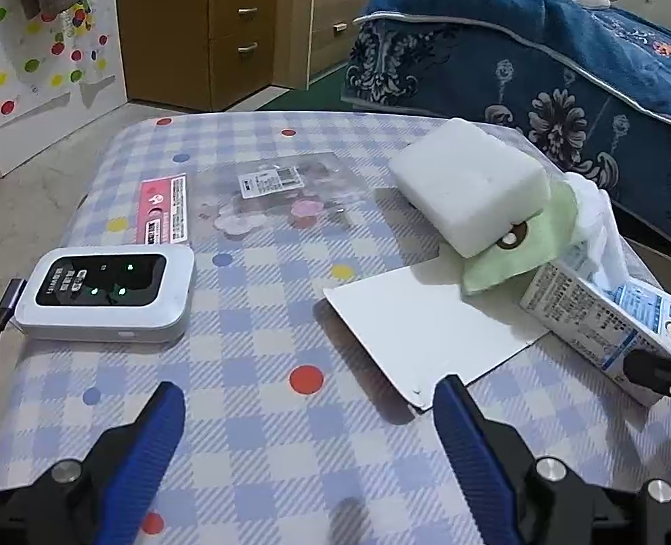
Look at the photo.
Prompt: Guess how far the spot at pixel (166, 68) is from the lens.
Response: approx. 50.2 in

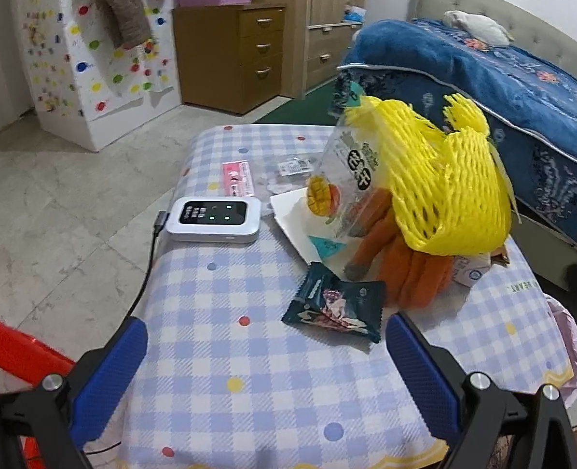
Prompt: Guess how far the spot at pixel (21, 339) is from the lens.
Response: approx. 13.7 in

